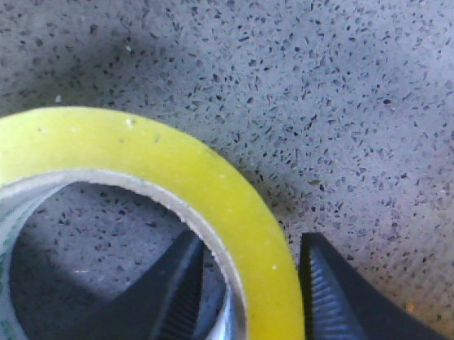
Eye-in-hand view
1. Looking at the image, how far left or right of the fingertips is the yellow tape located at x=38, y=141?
Left 4.7 cm
